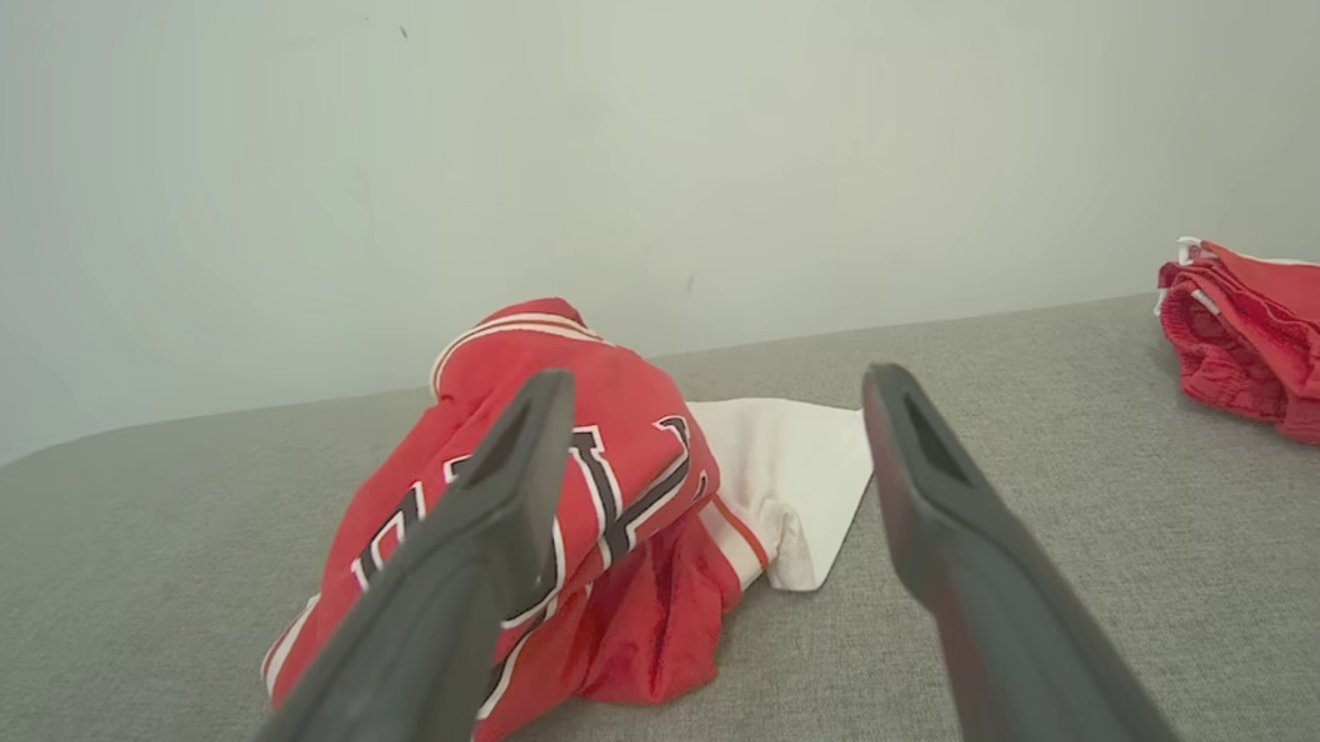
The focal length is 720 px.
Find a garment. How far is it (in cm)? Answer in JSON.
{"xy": [753, 479], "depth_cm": 33.5}
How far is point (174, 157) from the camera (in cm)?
65.2
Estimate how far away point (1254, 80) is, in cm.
55.5
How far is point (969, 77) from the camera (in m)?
0.573
